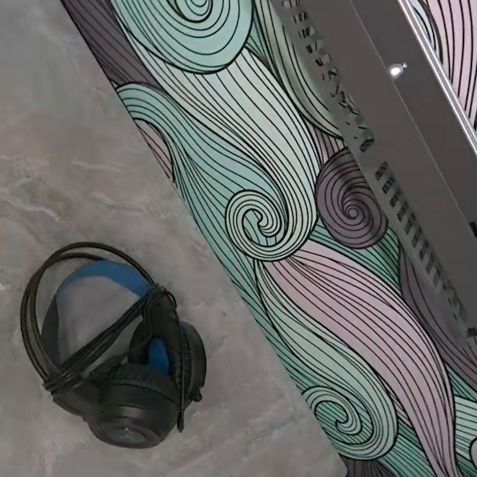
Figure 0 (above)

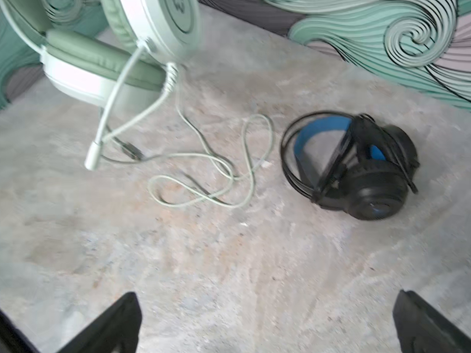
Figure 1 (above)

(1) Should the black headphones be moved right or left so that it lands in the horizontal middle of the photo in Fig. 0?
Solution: right
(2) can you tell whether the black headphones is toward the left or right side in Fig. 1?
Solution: right
